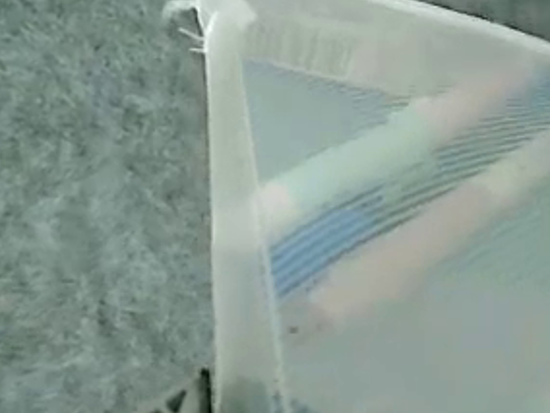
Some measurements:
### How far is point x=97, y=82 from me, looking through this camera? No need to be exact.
0.25 meters

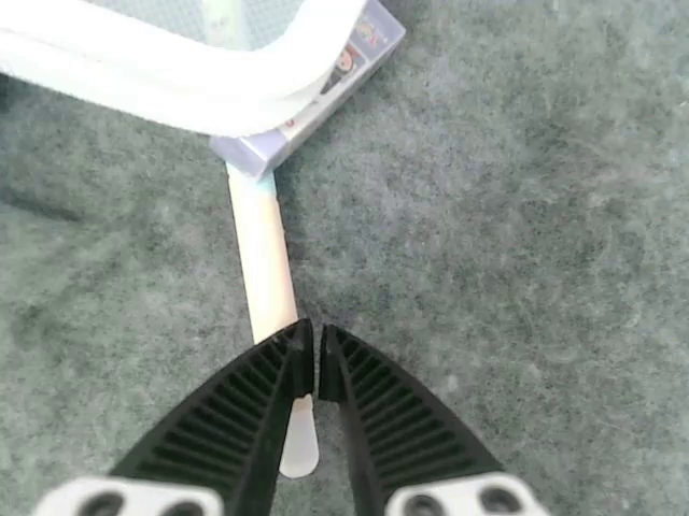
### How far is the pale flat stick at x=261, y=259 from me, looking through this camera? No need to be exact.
0.13 meters

